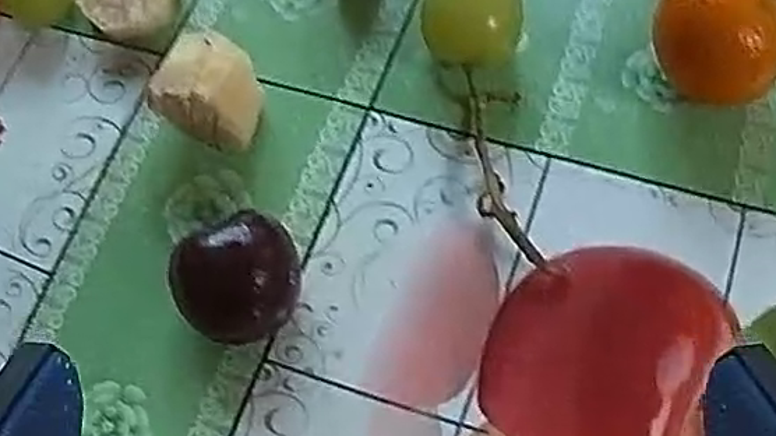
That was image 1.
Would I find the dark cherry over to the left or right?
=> left
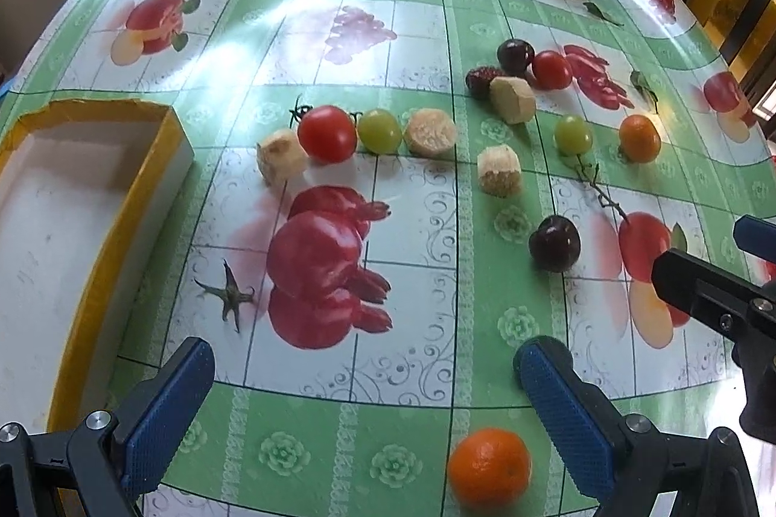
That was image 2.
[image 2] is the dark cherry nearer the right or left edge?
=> right
